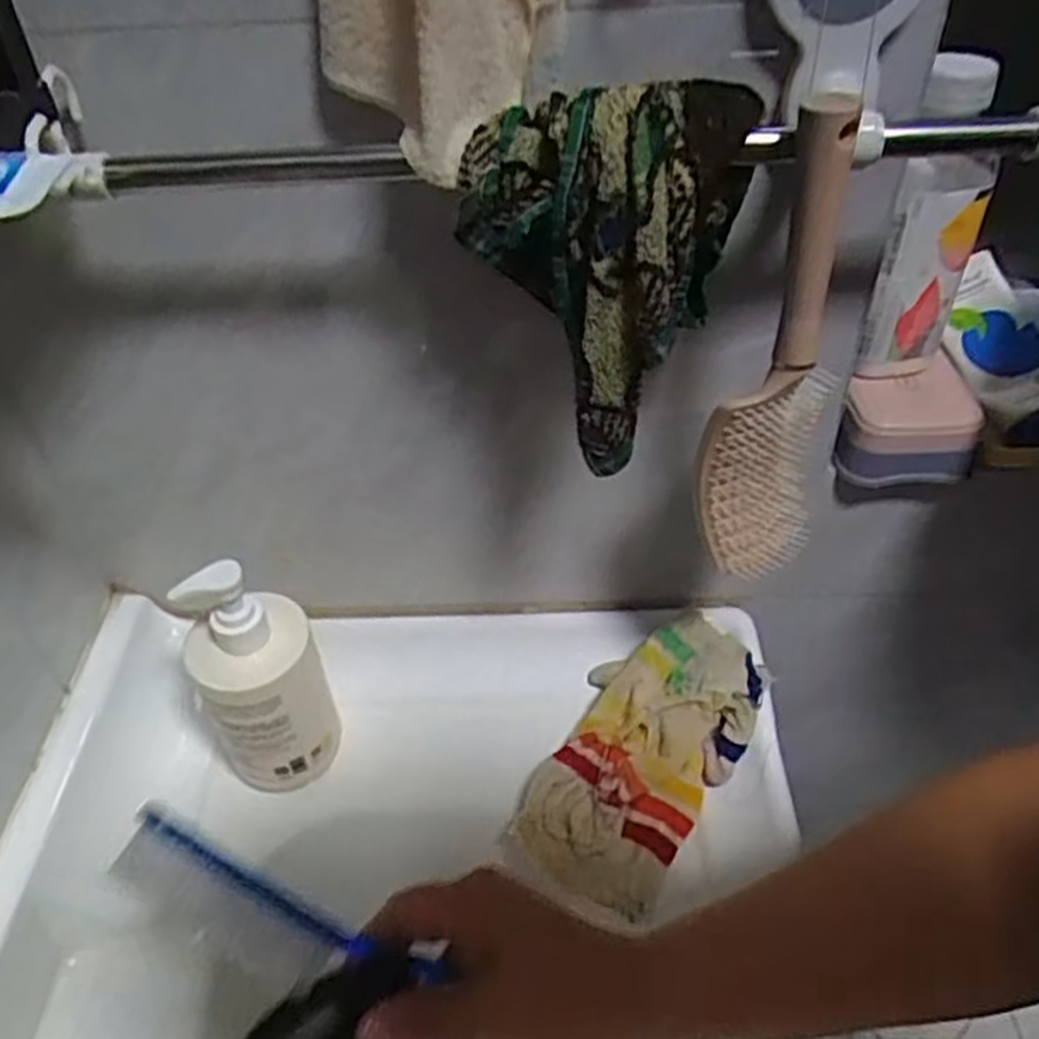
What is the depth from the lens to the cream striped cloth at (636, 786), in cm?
59.6
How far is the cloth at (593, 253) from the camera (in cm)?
41.9
